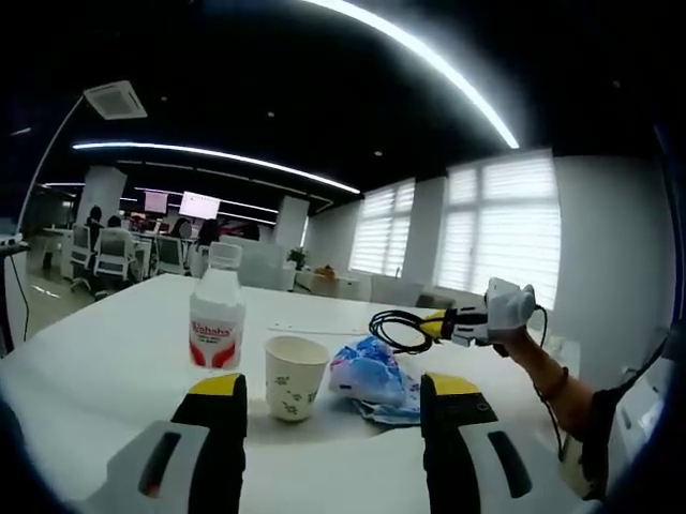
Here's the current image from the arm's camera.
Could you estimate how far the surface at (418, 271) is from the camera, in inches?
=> 126.9
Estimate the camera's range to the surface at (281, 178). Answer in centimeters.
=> 491.3
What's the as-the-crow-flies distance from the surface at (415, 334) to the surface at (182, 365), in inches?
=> 26.3
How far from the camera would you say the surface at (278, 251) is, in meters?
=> 1.459
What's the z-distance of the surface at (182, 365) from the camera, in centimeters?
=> 24.9
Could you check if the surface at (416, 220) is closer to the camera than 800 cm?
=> yes
